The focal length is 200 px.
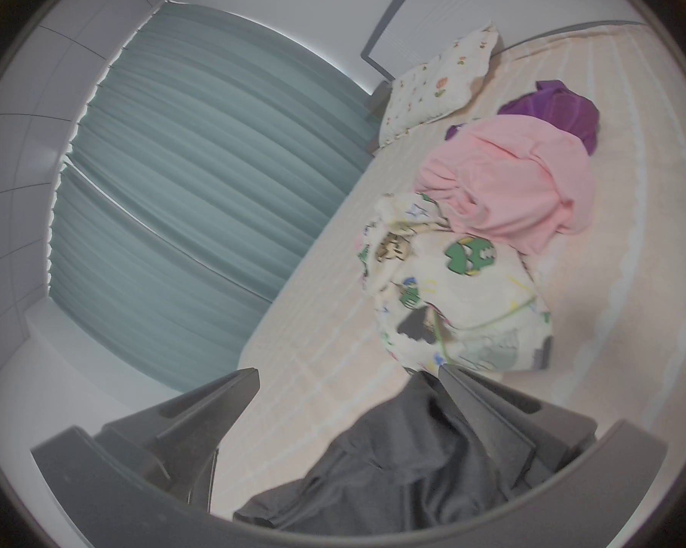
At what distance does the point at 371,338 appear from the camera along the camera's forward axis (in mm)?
299

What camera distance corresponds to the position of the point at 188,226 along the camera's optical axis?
1.175 metres

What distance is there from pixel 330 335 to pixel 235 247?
1228 millimetres

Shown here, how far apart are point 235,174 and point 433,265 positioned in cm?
143.1

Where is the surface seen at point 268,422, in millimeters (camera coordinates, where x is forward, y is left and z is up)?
(413, 190, -377)

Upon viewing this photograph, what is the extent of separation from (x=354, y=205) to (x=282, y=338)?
1.929 feet

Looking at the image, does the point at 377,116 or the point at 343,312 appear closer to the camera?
the point at 343,312

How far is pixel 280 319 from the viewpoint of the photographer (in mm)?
815

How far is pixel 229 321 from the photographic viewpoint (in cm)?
151.4

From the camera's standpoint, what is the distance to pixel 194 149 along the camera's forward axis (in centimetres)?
100.6

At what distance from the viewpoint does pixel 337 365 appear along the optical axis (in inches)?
12.94

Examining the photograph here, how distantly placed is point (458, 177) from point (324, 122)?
1398 mm

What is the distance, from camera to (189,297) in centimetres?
135.5

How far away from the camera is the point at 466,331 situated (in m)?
0.141

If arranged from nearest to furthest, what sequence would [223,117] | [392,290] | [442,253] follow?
1. [442,253]
2. [392,290]
3. [223,117]

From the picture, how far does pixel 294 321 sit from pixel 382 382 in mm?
461

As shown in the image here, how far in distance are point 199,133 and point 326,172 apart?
0.945 m

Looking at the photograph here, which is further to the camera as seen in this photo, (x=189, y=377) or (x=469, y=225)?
(x=189, y=377)

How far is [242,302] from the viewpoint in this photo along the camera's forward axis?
4.872 ft

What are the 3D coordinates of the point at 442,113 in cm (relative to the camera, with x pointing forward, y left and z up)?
(47.7, -31.4, 50.7)

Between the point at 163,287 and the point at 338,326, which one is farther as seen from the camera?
the point at 163,287

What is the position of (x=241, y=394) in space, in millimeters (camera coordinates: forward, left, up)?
(73, 45, -54)

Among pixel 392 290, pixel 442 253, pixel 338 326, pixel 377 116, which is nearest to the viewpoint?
pixel 442 253
